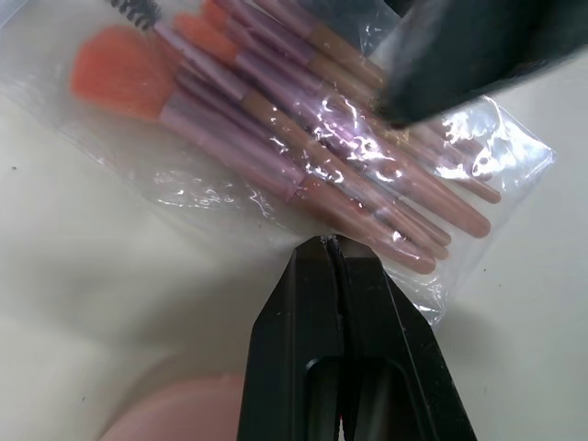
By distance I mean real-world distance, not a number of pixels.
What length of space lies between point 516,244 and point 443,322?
0.04m

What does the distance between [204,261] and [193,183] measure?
0.02m

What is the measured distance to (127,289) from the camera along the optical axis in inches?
3.37

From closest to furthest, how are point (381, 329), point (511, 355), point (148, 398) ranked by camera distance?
point (381, 329)
point (148, 398)
point (511, 355)

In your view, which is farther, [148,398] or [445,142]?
[445,142]

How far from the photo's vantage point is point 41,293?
0.267 feet

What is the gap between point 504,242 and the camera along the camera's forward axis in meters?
0.11

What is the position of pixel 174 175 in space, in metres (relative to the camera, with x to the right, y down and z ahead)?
(-0.030, -0.011, 0.091)

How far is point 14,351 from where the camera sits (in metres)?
0.08

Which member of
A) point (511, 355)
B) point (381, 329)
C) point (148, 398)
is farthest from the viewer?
point (511, 355)

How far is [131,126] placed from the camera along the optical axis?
3.50 inches

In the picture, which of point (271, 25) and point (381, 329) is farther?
point (271, 25)

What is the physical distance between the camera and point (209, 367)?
8.6 centimetres

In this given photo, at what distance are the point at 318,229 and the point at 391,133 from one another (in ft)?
0.11

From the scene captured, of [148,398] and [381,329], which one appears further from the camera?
[148,398]

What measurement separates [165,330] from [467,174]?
9.4 centimetres

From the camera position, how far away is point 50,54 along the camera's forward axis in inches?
3.45

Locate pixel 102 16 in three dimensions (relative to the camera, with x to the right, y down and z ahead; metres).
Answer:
(-0.049, -0.051, 0.091)

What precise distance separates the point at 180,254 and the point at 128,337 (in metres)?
0.02

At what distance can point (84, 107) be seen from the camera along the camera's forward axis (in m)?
0.09

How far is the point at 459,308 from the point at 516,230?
0.03 metres

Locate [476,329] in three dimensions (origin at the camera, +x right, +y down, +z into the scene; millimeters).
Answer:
(51, 31, 100)

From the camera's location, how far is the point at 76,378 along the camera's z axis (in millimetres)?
80
